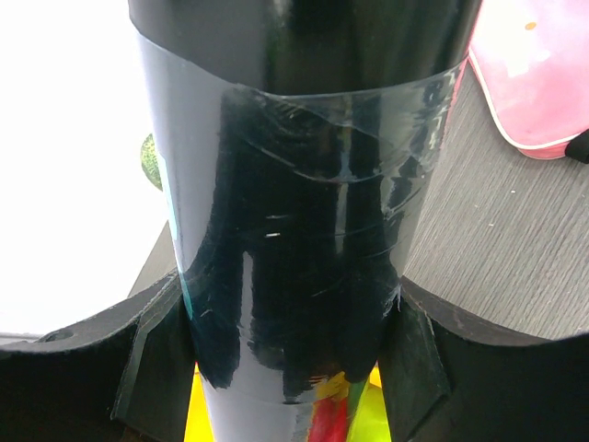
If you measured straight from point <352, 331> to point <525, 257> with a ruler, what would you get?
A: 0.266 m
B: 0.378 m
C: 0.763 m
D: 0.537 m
A
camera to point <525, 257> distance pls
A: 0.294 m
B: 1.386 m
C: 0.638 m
A
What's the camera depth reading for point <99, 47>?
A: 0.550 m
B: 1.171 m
A
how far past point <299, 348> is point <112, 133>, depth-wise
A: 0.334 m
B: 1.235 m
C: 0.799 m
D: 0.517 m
D
